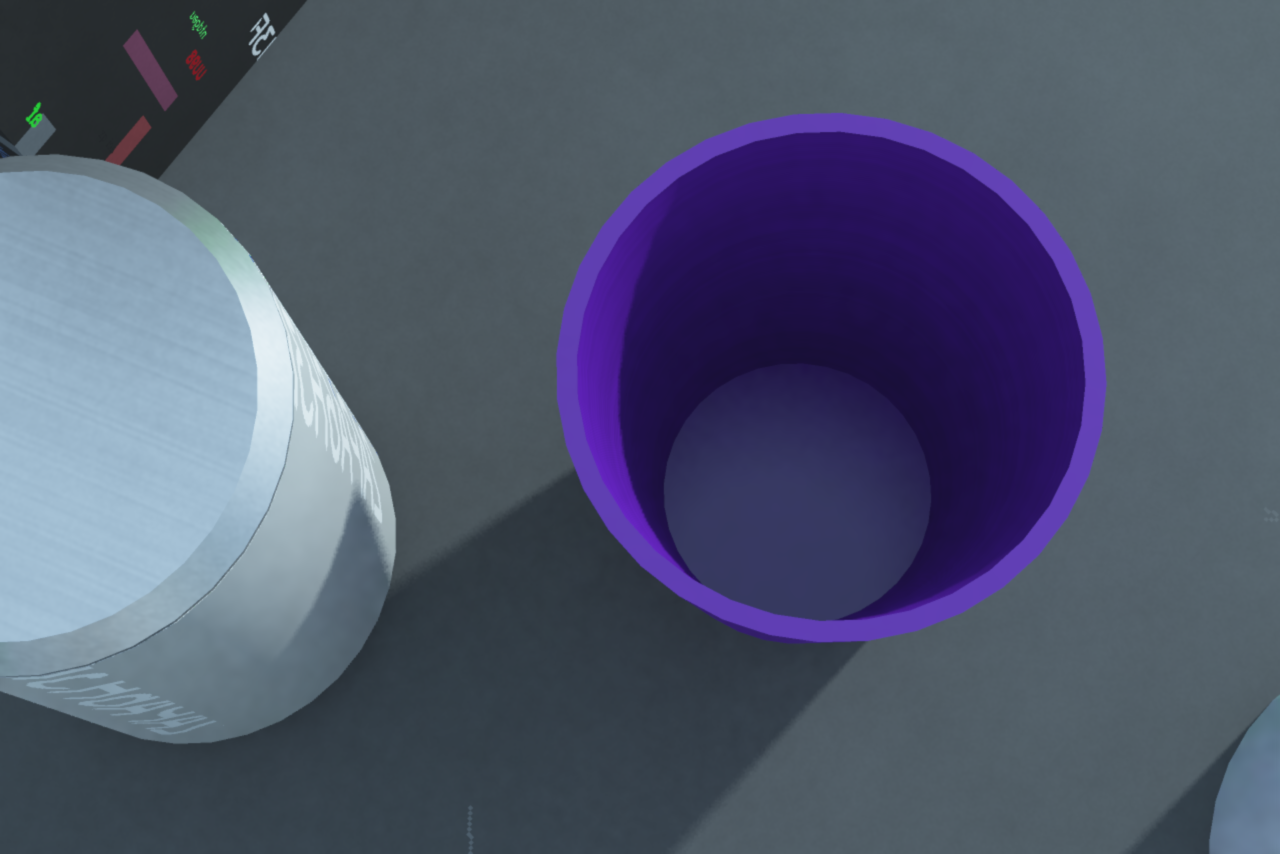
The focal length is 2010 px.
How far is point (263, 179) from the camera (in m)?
0.396
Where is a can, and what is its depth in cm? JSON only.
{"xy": [169, 469], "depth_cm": 26.9}
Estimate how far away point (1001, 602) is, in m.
0.373
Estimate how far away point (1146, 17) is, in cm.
40.0
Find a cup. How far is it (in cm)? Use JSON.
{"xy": [830, 378], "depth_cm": 37.9}
